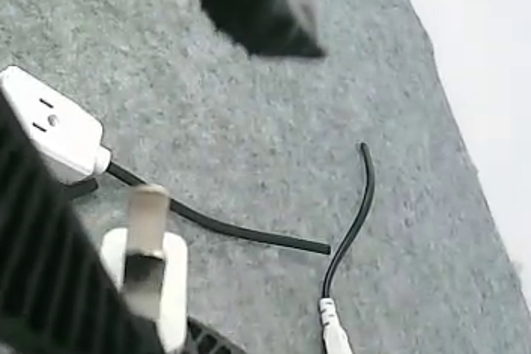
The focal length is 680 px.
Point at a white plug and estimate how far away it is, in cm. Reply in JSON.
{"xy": [62, 128], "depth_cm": 27.6}
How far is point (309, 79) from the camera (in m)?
0.42
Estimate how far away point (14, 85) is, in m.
0.27
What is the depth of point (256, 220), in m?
0.35
